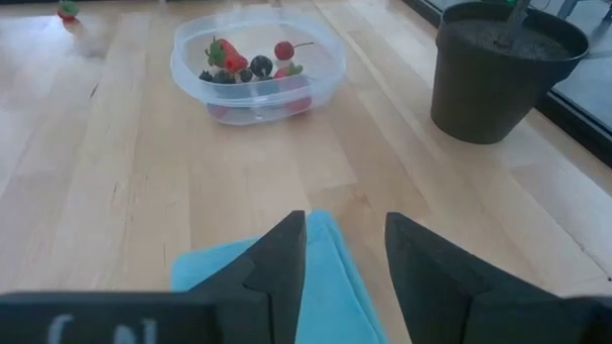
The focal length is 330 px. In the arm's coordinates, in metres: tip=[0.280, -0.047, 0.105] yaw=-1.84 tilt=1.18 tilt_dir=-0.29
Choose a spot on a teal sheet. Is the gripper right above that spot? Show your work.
Teal sheet: pixel (331, 303)
Going straight down, the gripper lands at: (330, 343)
Offset right in the image ≈ 0.000 m
Offset up in the image ≈ 0.022 m
Image right, in the arm's axes = (cos(yaw), sin(yaw)) = (cos(-1.84), sin(-1.84)) = (-0.266, -0.964)
Image up, in the arm's axes = (-sin(yaw), cos(yaw)) = (0.964, -0.266)
Move = offset right × image right + offset up × image up = 0.000 × (-0.266, -0.964) + 0.022 × (0.964, -0.266) = (0.021, -0.006) m
Target = tip + move = (0.280, -0.047) + (0.021, -0.006) = (0.301, -0.053) m
Distance to move = √(0.021² + (-0.006)²) = 0.022 m
Lined up (within 0.02 m)? 0.022 ≥ 0.02, so no
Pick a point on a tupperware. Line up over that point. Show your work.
Tupperware: pixel (258, 69)
Going straight down, the gripper lands at: (330, 343)
Offset right in the image ≈ -0.072 m
Offset up in the image ≈ 0.282 m
Image right, in the arm's axes = (cos(yaw), sin(yaw)) = (cos(-1.84), sin(-1.84)) = (-0.266, -0.964)
Image up, in the arm's axes = (-sin(yaw), cos(yaw)) = (0.964, -0.266)
Move = offset right × image right + offset up × image up = -0.072 × (-0.266, -0.964) + 0.282 × (0.964, -0.266) = (0.291, -0.006) m
Target = tip + move = (0.280, -0.047) + (0.291, -0.006) = (0.571, -0.053) m
Distance to move = √(0.291² + (-0.006)²) = 0.291 m
Already lined up (within 0.02 m)? 0.291 ≥ 0.02, so no
